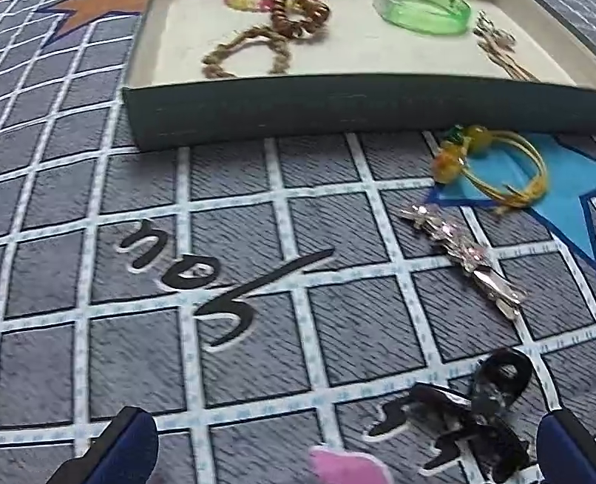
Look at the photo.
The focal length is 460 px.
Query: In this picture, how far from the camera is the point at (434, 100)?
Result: 20.2 centimetres
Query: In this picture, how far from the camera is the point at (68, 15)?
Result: 31.5 centimetres
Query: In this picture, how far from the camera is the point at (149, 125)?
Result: 19.0 centimetres
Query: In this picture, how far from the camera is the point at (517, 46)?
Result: 29.5 centimetres
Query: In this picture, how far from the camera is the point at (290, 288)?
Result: 15.9 centimetres
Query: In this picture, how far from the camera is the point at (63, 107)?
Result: 22.9 centimetres
